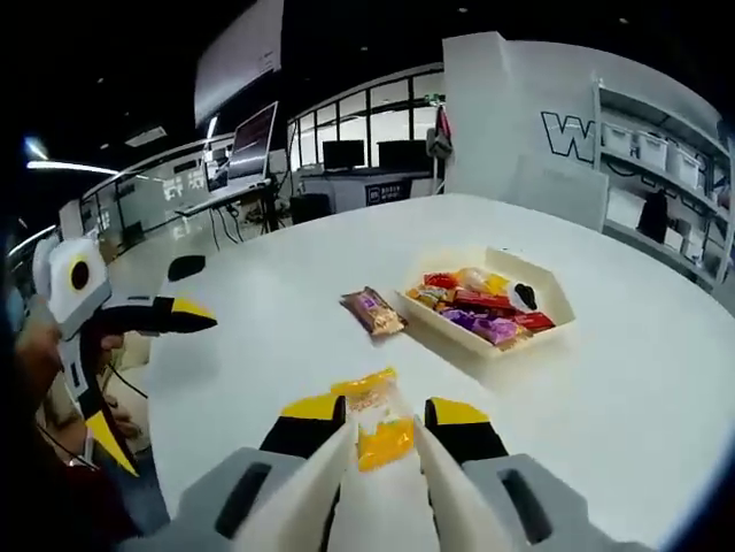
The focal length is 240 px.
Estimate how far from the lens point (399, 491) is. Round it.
11 cm
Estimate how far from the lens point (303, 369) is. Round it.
20 cm
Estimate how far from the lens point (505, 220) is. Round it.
64 cm
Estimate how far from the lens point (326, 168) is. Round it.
245 cm
